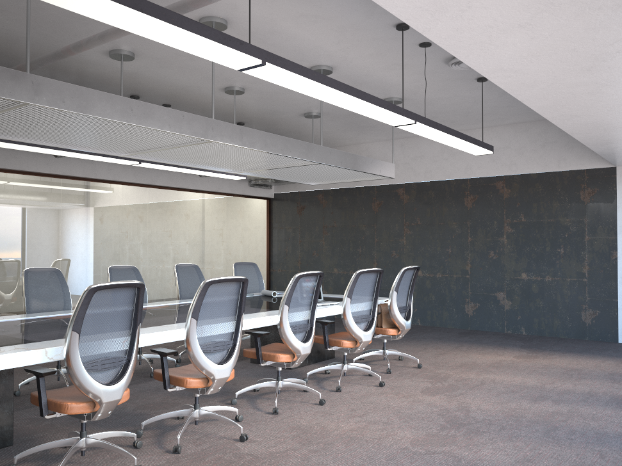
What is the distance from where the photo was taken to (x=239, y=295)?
162 inches

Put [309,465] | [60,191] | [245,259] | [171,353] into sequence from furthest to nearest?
[245,259]
[60,191]
[171,353]
[309,465]

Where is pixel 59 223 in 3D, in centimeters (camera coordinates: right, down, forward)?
(-373, -14, 839)

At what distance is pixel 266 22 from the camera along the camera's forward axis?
5.01 meters

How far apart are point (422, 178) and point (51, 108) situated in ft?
23.9

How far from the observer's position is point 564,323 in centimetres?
861

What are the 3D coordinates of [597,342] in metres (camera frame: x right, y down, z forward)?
(4.12, 1.58, 8.18)

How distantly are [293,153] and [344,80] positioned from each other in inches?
57.6

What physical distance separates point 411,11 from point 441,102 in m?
5.11

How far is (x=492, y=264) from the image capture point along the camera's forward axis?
9.29m

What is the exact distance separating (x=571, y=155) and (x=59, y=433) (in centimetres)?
777

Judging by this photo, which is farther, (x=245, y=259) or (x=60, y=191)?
(x=245, y=259)

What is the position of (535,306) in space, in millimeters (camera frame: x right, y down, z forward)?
(3504, 1154, 8865)

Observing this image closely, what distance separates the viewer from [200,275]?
24.2 feet

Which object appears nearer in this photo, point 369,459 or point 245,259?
point 369,459

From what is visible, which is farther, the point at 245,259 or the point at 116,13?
the point at 245,259

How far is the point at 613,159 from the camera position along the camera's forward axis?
7.60 meters

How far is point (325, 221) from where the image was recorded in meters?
11.3

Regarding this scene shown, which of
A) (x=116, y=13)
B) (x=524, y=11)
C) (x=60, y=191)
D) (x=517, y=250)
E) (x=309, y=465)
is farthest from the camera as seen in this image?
(x=517, y=250)

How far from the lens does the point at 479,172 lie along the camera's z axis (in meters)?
9.46

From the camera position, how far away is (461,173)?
9.64 metres

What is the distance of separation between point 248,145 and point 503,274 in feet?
18.2

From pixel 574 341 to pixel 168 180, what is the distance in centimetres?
698
